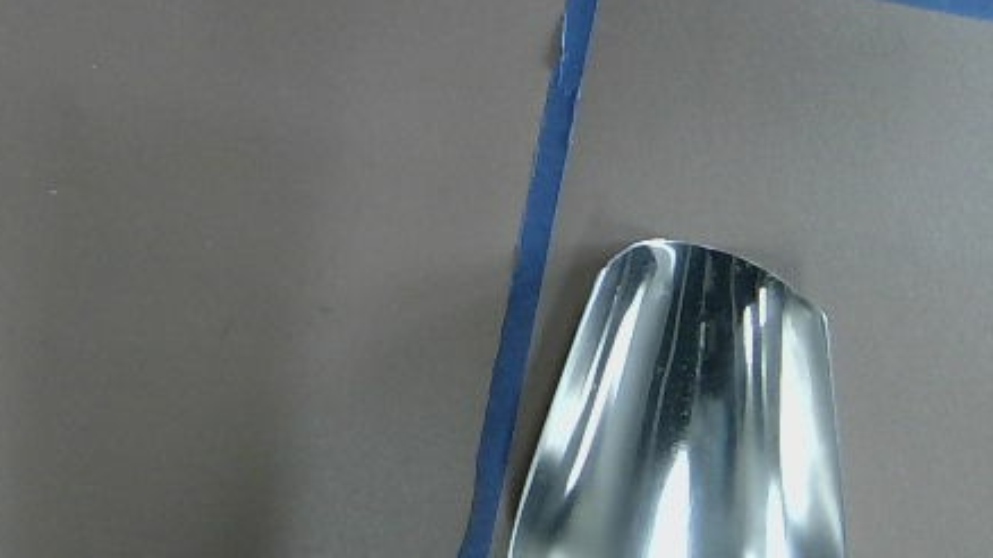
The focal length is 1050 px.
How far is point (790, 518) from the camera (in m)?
0.323
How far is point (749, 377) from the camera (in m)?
0.327
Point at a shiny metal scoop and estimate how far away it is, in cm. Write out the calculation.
Pixel: (676, 554)
Edges: (533, 462), (837, 462)
Apparent span = 837 - 533 = 304 px
True span ≈ 9.4 cm
Depth = focal length × true span / apparent span = 1050 × 9.4 / 304 = 32.5 cm
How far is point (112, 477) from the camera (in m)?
0.345
